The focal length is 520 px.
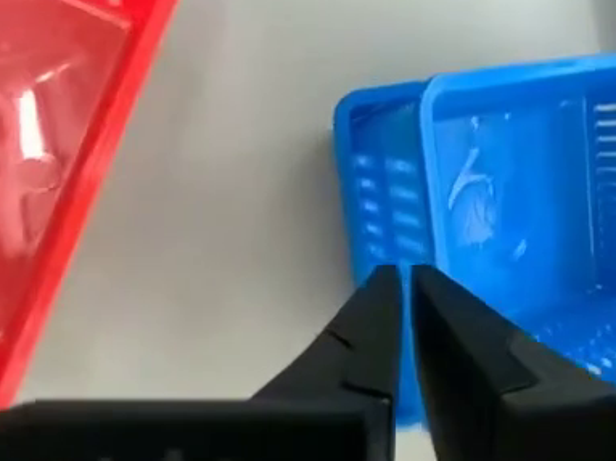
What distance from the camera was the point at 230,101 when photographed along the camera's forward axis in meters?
0.21

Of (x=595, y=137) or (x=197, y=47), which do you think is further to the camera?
(x=595, y=137)

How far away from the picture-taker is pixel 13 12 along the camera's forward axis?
0.19 metres

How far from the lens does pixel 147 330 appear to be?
22.2 cm

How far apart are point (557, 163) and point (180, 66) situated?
0.19 meters

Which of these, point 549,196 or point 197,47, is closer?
point 197,47

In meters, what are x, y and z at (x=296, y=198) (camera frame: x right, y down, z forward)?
(-0.004, -0.014, 0.225)

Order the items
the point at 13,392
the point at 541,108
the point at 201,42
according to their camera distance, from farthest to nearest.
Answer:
1. the point at 541,108
2. the point at 201,42
3. the point at 13,392

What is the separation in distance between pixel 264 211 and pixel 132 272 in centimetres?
5.7

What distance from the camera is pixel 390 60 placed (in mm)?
224

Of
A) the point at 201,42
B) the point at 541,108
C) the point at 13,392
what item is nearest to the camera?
the point at 13,392

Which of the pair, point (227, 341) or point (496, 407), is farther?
point (227, 341)

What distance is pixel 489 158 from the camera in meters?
0.24

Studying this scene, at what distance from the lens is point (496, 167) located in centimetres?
24.6

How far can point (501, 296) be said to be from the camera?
0.842 feet

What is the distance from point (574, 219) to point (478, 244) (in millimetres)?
67

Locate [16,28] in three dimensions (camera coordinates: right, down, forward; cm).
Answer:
(-10.1, -7.1, 19.1)

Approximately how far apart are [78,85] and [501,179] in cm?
18.7

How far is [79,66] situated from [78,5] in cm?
2.1

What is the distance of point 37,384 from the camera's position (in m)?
0.22

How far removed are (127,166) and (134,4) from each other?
6.0cm

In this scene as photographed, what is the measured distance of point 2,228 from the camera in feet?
0.66

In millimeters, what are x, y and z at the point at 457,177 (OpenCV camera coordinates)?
(71, -25, 238)
